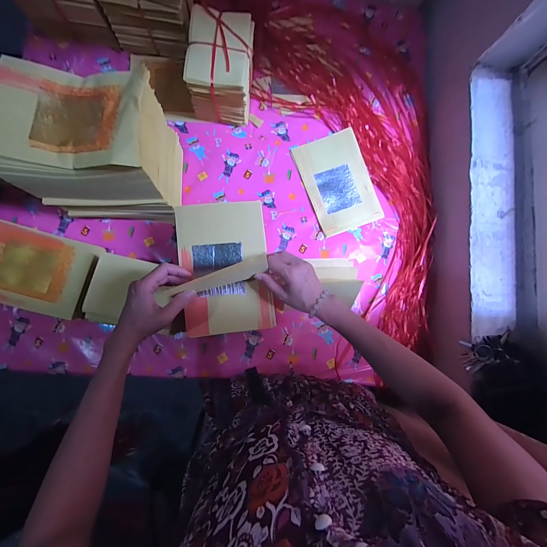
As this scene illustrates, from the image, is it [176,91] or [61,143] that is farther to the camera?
[176,91]

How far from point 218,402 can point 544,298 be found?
61.9 centimetres

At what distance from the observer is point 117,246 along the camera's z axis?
0.618 meters

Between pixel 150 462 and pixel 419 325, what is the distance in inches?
53.73

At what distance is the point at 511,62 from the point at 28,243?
42.11 inches

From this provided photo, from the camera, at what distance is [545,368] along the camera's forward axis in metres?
0.479

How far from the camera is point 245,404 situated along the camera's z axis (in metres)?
0.450

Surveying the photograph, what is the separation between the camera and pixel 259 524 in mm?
199

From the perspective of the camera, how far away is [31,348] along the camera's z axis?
22.65 inches

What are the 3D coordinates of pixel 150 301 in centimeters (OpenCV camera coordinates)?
(-17.6, 4.0, 39.2)

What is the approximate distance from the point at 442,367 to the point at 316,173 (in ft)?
1.733

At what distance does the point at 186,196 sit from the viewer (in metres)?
0.648

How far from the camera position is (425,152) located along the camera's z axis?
697mm

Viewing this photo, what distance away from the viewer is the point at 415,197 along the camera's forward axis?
0.659m

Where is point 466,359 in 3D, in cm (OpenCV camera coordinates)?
(36.8, 16.3, 52.0)

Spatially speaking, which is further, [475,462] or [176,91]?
[176,91]

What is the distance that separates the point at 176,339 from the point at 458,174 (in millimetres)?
720

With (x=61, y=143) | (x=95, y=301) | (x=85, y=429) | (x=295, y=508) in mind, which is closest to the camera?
(x=295, y=508)

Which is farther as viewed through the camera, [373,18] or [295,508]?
[373,18]

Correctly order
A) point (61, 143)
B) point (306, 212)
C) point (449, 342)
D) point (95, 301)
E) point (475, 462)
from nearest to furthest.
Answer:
1. point (475, 462)
2. point (61, 143)
3. point (95, 301)
4. point (449, 342)
5. point (306, 212)

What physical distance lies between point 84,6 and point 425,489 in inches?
37.10

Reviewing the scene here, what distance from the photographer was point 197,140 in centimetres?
65.9

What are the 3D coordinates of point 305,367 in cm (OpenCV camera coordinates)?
(7.3, 21.4, 62.4)
